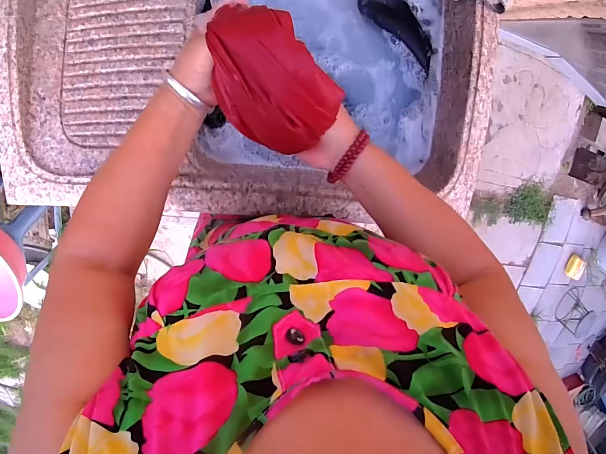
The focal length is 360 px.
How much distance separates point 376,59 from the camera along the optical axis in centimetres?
55.2

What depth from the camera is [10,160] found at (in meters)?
0.403

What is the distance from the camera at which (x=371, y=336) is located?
21.1cm

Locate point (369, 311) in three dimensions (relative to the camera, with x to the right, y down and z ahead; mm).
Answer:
(44, 53, 225)

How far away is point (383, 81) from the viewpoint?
568mm

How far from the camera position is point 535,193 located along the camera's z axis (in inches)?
62.40

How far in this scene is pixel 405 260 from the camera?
0.866 feet

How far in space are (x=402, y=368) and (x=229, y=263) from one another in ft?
0.451

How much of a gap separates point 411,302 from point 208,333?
130 mm

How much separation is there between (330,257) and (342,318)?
1.98 inches

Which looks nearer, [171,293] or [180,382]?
[180,382]

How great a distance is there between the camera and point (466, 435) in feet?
0.503

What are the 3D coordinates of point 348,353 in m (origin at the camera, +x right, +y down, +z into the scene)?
(0.028, 0.072, 0.197)

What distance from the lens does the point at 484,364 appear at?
0.620 feet

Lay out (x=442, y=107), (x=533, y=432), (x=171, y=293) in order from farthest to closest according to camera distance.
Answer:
(x=442, y=107) → (x=171, y=293) → (x=533, y=432)

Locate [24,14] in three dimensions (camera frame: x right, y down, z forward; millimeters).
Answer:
(-383, -328, 335)

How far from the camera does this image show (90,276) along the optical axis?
252 millimetres

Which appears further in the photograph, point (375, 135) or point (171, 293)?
point (375, 135)

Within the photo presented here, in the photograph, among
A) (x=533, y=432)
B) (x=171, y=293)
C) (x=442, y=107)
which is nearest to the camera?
(x=533, y=432)

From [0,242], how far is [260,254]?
3.253 feet

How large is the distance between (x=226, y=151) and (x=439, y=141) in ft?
1.235

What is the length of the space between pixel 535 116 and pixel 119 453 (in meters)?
1.802
